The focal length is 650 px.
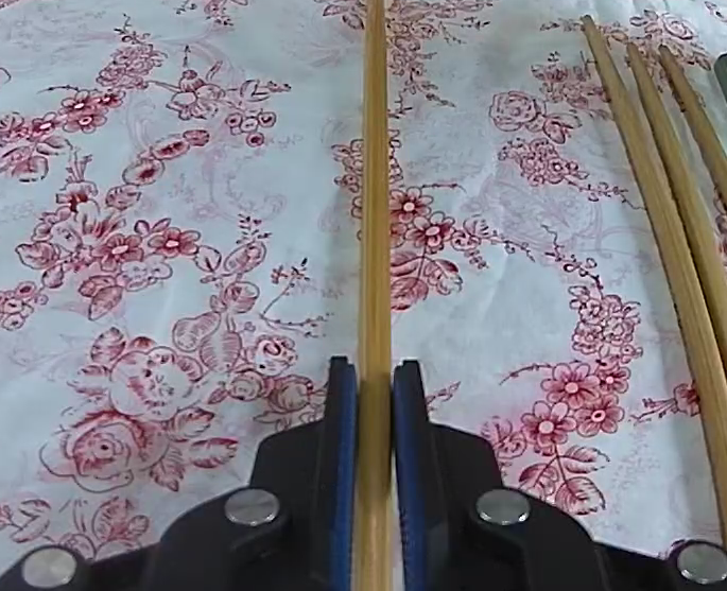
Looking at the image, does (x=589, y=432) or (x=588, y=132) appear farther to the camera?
(x=588, y=132)

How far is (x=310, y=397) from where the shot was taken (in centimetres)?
13.2

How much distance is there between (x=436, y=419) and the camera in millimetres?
133

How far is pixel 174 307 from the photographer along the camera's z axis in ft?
0.453

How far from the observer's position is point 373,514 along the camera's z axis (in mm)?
119

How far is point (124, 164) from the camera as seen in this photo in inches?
6.18

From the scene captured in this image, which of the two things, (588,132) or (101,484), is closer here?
(101,484)

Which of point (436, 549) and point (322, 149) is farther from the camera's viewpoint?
point (322, 149)

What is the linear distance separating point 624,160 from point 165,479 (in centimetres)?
15.6

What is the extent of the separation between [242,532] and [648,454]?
100 mm

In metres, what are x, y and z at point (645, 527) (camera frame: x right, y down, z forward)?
(0.060, 0.051, 0.125)

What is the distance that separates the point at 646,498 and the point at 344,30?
164mm

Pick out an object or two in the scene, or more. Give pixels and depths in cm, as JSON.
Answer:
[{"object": "long bamboo chopstick", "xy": [376, 169], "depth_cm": 16.3}]

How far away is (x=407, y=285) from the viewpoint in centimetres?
15.0

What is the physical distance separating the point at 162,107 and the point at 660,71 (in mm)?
179

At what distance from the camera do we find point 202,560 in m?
0.067

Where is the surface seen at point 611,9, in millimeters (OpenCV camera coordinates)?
(103, -116, 236)

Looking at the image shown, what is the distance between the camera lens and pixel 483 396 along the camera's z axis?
0.452 ft
